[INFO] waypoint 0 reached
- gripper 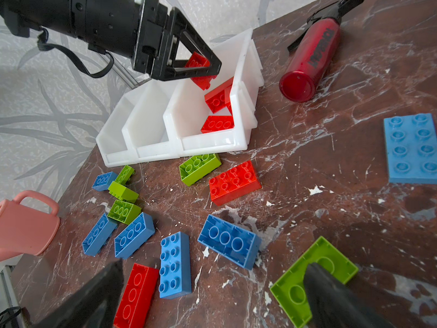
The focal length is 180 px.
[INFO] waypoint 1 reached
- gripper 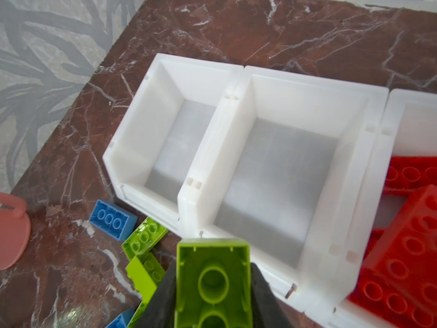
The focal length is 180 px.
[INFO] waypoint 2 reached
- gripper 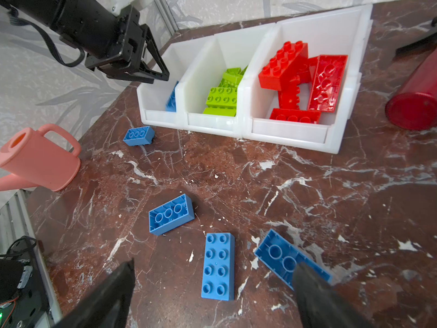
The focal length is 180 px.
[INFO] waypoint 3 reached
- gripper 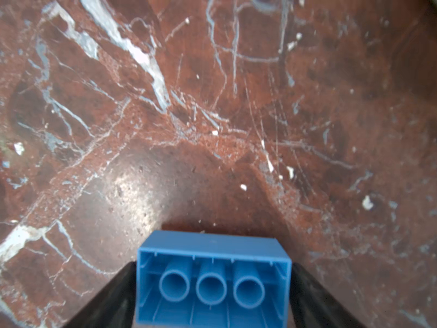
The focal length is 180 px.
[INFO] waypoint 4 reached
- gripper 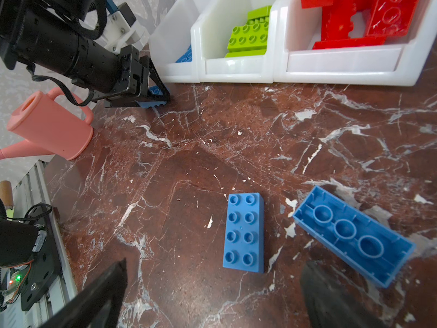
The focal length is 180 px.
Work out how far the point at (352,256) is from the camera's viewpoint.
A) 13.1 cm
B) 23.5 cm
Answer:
A)
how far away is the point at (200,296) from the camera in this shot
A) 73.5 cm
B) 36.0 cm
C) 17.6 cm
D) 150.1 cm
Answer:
C)
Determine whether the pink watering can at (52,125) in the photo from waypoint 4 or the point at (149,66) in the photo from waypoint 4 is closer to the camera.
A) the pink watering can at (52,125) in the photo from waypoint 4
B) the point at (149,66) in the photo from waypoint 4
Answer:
B)
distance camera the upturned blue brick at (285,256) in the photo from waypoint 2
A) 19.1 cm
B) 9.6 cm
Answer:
A)
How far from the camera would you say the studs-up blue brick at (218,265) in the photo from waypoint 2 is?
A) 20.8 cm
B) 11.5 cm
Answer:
A)
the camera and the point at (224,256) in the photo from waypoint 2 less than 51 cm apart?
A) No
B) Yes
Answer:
B)
